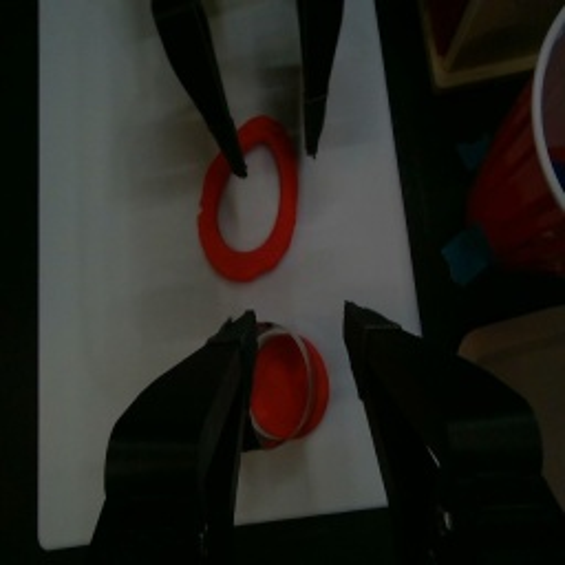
Query: Along the viewing direction, how far away is the spot at (x=404, y=102)? Report lengths in mm. Digits only.
Result: 235
Query: Along the viewing direction, how far away is the spot at (x=276, y=288)? Report lengths in mm. Digits only.
Result: 225
Query: Along the viewing direction, how far away is the spot at (x=20, y=396)? Report lengths in mm. Digits only.
Result: 230
